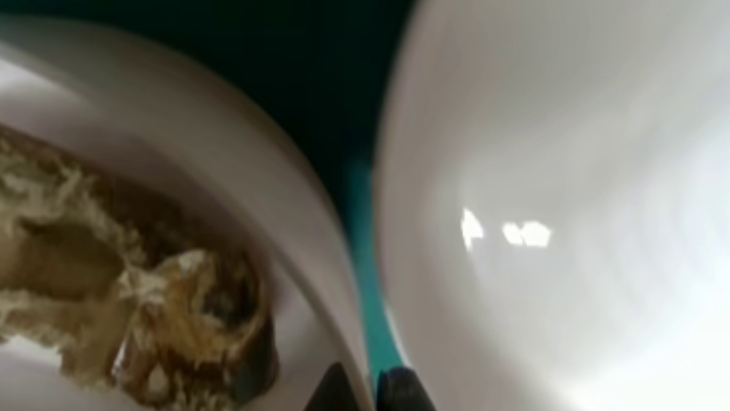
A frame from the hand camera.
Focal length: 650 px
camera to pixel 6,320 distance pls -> About 120 mm
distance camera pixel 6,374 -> About 139 mm
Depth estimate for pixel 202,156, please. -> About 108 mm
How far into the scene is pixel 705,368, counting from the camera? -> About 144 mm
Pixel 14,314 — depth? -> About 119 mm
